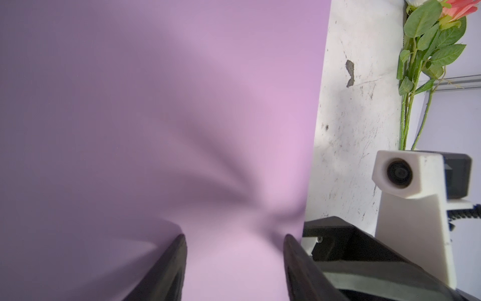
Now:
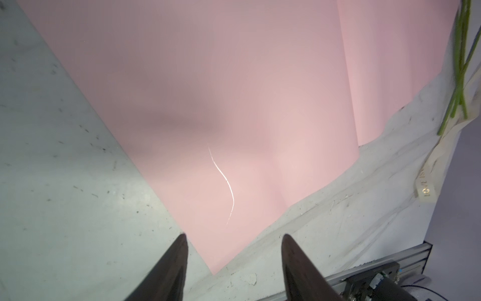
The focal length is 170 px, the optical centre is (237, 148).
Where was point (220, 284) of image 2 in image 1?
out of view
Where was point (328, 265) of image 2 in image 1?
out of view
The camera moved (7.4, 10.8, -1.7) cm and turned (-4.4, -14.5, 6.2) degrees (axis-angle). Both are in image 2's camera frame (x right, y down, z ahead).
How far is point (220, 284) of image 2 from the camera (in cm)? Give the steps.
Match in image 1: out of view, so can't triangulate
Depth by eye ≈ 20.2 cm
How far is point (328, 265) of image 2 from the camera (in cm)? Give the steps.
Match in image 1: out of view, so can't triangulate
Depth by eye ≈ 29.3 cm
